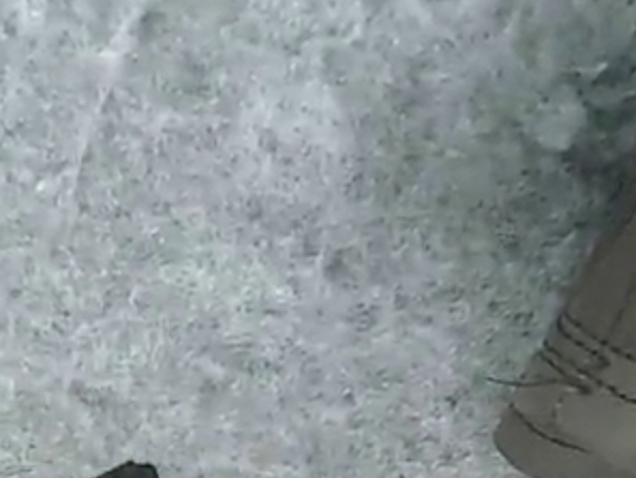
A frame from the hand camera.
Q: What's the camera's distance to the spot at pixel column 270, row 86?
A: around 16.6 cm
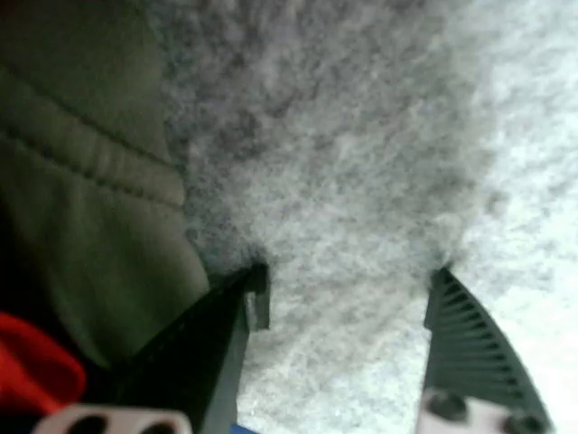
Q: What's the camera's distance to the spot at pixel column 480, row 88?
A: around 10.0 cm
